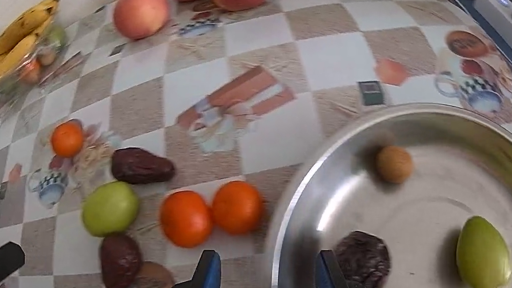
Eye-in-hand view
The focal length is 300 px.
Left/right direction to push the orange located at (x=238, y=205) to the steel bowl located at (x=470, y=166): right.
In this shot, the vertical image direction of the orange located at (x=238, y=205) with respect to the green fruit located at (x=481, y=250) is up.
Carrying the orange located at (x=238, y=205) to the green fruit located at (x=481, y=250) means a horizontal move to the right in the frame.
